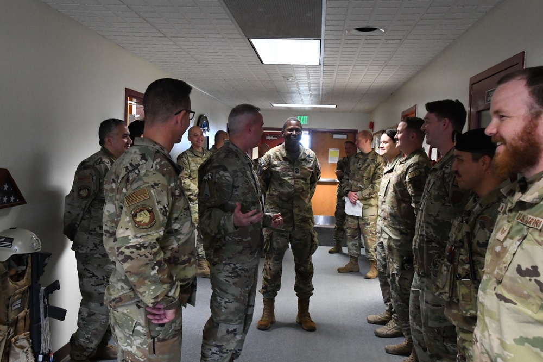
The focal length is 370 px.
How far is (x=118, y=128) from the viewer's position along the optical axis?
265cm

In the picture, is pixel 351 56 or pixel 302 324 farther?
pixel 351 56

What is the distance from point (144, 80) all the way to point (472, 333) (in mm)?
3982

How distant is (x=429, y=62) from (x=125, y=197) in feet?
12.2

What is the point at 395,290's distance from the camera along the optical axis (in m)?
2.70

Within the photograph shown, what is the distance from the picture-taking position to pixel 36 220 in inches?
97.3

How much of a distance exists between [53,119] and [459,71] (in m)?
3.20

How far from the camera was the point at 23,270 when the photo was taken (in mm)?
2025

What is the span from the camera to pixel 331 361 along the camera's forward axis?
2.64 m

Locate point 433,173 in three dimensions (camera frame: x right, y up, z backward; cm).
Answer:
(91, 4, -212)

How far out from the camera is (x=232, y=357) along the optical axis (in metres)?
2.20

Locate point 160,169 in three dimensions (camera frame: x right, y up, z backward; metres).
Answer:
(-0.45, 0.05, -1.51)

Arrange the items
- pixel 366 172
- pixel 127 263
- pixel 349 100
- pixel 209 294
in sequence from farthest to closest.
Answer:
pixel 349 100 > pixel 366 172 > pixel 209 294 > pixel 127 263

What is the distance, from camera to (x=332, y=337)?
302cm

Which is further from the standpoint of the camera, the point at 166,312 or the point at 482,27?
the point at 482,27

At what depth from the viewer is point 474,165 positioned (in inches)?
65.6

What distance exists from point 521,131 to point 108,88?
3323 mm

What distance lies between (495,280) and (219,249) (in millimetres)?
1471

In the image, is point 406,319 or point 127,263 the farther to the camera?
point 406,319

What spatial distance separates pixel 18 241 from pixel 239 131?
52.1 inches

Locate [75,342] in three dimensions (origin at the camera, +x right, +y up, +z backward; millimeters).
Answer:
(-1301, -1070, -2484)

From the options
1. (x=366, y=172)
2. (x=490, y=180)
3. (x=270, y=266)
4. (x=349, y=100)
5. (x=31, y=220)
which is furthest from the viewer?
(x=349, y=100)

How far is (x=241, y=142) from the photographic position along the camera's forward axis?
2307mm
